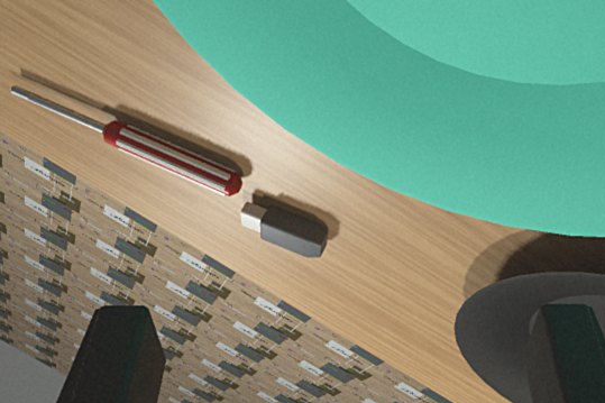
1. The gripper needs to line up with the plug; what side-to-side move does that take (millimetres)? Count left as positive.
31
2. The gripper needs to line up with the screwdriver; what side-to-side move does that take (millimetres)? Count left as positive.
94
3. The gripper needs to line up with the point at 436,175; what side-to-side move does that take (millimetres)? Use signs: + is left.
-32
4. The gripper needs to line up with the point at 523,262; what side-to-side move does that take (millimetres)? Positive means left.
-75
